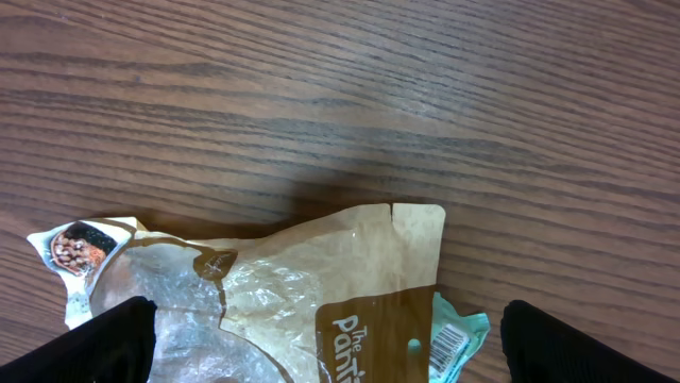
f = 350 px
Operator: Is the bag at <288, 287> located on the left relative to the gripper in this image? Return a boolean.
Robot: true
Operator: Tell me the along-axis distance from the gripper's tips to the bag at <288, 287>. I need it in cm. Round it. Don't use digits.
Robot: five centimetres
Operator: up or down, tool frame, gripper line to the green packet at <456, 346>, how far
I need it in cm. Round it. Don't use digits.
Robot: down by eight centimetres
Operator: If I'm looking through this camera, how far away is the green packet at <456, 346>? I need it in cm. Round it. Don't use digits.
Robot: nineteen centimetres
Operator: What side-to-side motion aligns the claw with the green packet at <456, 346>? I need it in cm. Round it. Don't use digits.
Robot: right by six centimetres
